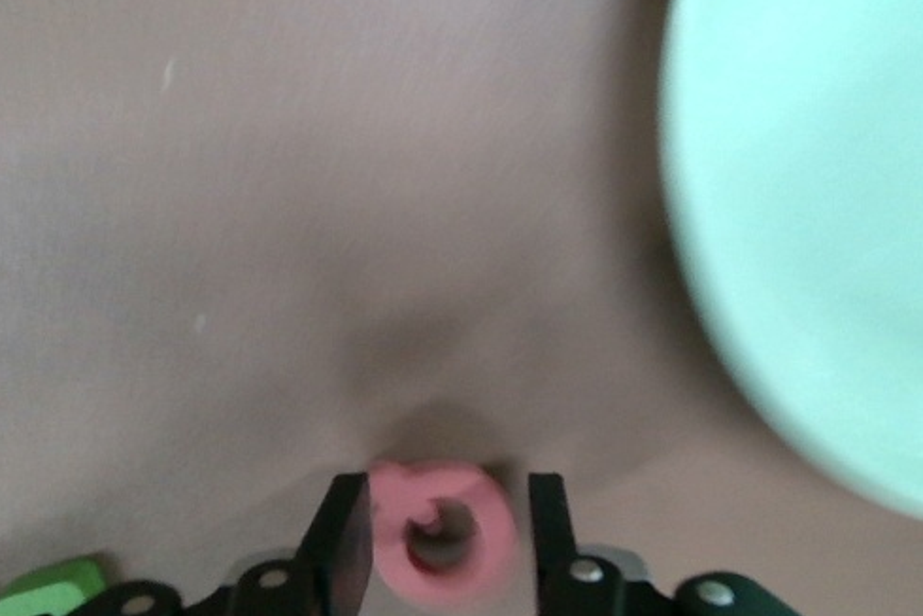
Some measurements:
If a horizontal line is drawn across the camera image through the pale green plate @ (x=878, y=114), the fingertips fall below it.
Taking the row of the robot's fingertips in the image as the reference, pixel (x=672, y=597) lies below it.
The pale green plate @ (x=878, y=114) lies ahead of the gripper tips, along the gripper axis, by 0.8 cm.
